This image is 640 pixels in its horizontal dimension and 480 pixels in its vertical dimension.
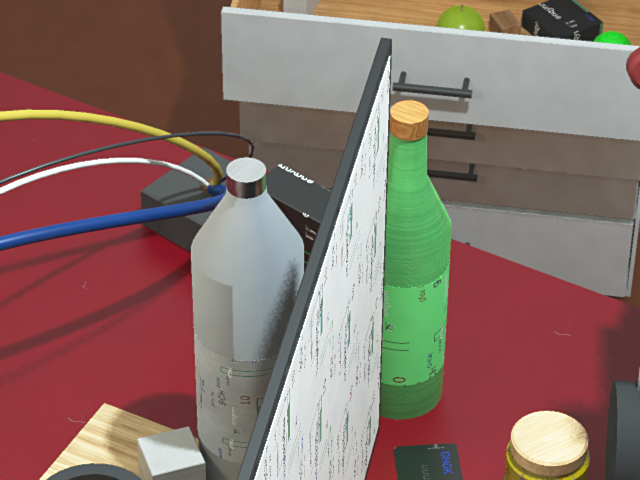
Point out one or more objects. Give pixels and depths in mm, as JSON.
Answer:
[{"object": "jar", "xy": [547, 448], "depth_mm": 1786}]

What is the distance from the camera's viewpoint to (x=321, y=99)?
304.4cm

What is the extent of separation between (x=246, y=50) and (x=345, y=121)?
0.243m

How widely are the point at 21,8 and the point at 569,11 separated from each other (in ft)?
4.007

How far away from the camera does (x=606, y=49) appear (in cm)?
292.2

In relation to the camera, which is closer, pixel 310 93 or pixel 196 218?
pixel 196 218

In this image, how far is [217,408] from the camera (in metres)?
1.853

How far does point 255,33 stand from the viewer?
2.992 metres

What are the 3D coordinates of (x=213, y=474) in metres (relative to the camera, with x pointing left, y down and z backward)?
(0.088, 0.194, -1.908)

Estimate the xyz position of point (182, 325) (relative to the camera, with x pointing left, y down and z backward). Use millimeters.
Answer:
(123, 77, -2070)

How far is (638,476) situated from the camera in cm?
169.8

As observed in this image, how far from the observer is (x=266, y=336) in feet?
5.890

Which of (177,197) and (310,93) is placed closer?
(177,197)

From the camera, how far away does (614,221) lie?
11.049ft

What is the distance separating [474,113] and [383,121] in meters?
1.411

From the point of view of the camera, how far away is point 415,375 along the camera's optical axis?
6.395 feet

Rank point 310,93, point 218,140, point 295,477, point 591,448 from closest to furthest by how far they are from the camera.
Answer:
point 295,477
point 591,448
point 310,93
point 218,140

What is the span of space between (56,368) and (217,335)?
275 millimetres
